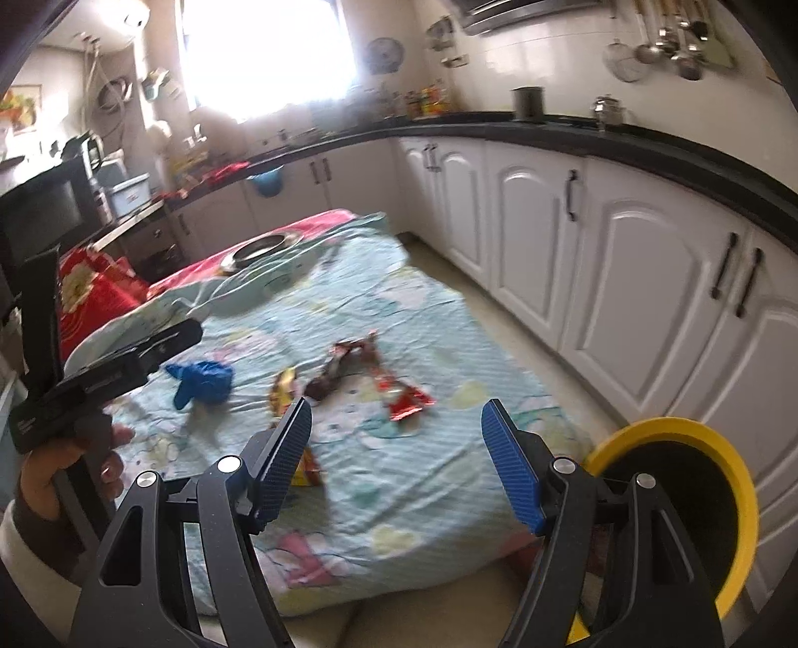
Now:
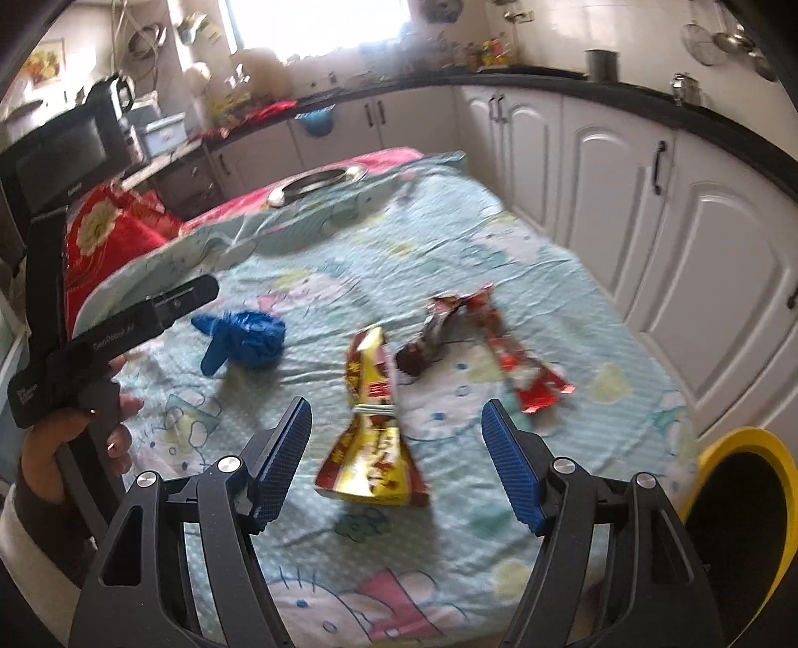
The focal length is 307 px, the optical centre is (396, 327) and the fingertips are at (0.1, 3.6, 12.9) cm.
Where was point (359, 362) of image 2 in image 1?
[277, 392]
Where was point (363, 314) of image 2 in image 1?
[287, 359]
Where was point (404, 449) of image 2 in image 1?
[309, 450]
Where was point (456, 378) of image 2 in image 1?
[348, 400]
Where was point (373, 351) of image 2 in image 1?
[287, 384]
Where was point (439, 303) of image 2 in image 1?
[339, 347]
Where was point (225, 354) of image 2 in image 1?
[190, 394]
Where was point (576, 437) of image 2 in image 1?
[436, 436]
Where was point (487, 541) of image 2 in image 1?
[364, 510]
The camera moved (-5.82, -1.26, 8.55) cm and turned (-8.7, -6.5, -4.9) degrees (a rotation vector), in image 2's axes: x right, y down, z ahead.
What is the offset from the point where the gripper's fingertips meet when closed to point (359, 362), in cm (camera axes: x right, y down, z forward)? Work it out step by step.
Same point in image 1: (277, 392)
Lens distortion: too large to triangulate
Depth by eye: about 19.5 cm
Right of the camera = (x - centre x) * depth / focal length = (359 - 396) * 19.5 / 307 = -2.4 cm
Down from the camera = (y - centre y) * depth / focal length = (362 - 327) * 19.5 / 307 = 2.2 cm
From the fingertips = (right, down, depth) - fingertips = (-2.4, 2.2, 19.5) - (0.1, 3.6, 12.9) = (-2.5, -1.4, 6.6) cm
Would the fingertips close on that exact spot? no
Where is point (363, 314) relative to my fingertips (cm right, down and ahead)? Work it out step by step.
Same point in image 1: (287, 359)
Lens distortion: too large to triangulate
Depth by eye: about 26.2 cm
Right of the camera = (x - centre x) * depth / focal length = (363 - 396) * 26.2 / 307 = -2.8 cm
Down from the camera = (y - centre y) * depth / focal length = (314 - 327) * 26.2 / 307 = -1.1 cm
From the fingertips = (right, down, depth) - fingertips = (-2.8, -1.1, 26.2) - (0.1, 3.6, 12.9) = (-2.9, -4.7, 13.3) cm
Would the fingertips close on that exact spot? no
